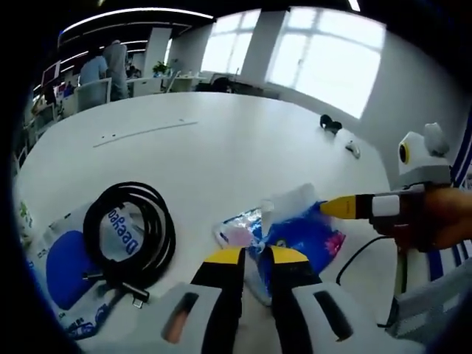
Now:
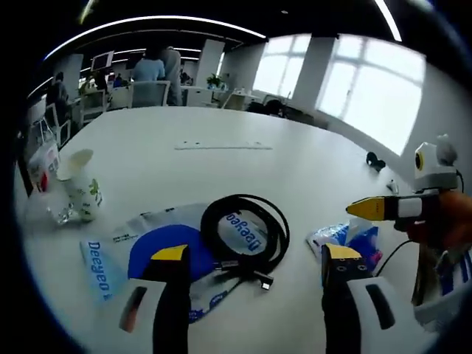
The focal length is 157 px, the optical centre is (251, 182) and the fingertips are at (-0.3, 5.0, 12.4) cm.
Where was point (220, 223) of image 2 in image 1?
[102, 223]
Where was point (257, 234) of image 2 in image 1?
[134, 232]
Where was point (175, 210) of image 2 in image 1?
[71, 215]
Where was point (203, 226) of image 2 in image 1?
[85, 229]
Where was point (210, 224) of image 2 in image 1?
[92, 226]
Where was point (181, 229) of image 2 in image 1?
[74, 235]
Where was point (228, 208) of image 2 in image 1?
[110, 203]
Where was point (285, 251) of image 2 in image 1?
[166, 252]
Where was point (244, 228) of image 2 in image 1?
[121, 225]
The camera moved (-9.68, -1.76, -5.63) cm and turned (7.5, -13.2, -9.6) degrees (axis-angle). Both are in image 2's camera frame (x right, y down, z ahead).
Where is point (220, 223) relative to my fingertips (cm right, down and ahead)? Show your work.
Same point in image 1: (102, 223)
Lens distortion: too large to triangulate
Depth by eye ≈ 18.7 cm
Right of the camera ≈ -3.9 cm
Down from the camera ≈ 5.1 cm
From the fingertips = (right, down, depth) - fingertips = (-3.9, 5.1, 18.7) - (-0.3, 5.0, 12.4) = (-3.6, 0.1, 6.3) cm
Would closing now pinch that exact spot? no
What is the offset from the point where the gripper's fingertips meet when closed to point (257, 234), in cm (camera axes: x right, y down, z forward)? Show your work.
Same point in image 1: (134, 232)
Lens distortion: too large to triangulate
Depth by eye ≈ 18.2 cm
Right of the camera ≈ 0.8 cm
Down from the camera ≈ 6.3 cm
From the fingertips = (right, down, depth) - fingertips = (0.8, 6.3, 18.2) - (-0.3, 5.0, 12.4) = (1.1, 1.3, 5.8) cm
Would closing now pinch that exact spot? no
